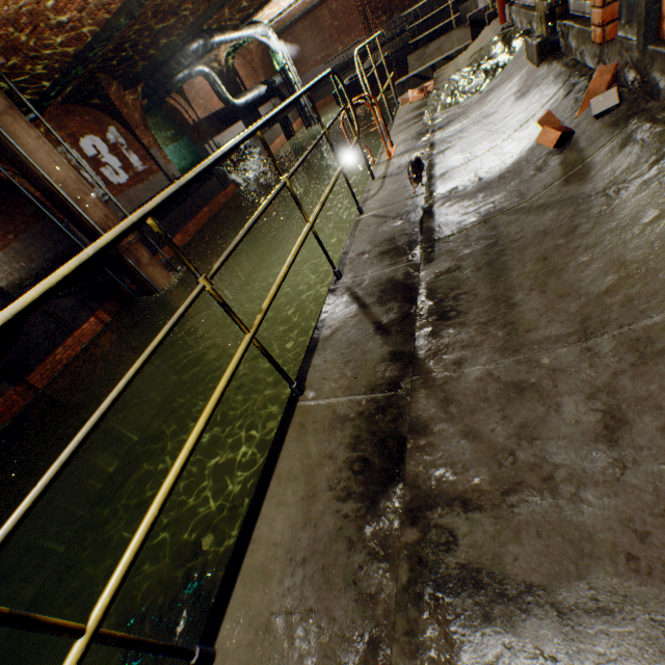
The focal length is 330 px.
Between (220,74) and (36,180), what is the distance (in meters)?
17.9

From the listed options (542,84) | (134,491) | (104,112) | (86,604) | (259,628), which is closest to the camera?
(259,628)

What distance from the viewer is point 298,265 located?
55.3ft

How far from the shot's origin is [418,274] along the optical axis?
8.10ft

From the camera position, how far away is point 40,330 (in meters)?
8.92

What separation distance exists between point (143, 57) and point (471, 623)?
691 inches

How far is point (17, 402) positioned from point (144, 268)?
15.3 ft

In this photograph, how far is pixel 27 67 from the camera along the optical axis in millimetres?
8266

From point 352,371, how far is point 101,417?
1.31m

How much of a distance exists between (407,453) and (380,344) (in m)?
0.84

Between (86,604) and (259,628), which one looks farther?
(86,604)

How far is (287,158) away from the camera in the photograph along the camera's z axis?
22.5 metres

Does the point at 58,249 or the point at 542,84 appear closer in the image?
the point at 542,84

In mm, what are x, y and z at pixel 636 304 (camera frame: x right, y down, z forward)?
(1121, -102, 1227)

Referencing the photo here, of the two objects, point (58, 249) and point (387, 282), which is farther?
point (58, 249)

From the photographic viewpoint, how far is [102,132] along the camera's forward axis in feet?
45.5

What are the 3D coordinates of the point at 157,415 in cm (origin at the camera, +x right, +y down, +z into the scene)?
(-591, 279, 1122)

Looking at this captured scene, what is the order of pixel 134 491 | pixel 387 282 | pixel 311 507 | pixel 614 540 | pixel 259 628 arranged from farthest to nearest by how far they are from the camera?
pixel 134 491 → pixel 387 282 → pixel 311 507 → pixel 259 628 → pixel 614 540

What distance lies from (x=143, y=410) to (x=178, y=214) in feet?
25.9

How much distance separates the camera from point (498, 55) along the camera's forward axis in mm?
4605

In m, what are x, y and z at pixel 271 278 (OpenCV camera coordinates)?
(-3.02, -2.66, 16.53)

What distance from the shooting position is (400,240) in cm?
297

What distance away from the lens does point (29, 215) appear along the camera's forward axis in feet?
43.2
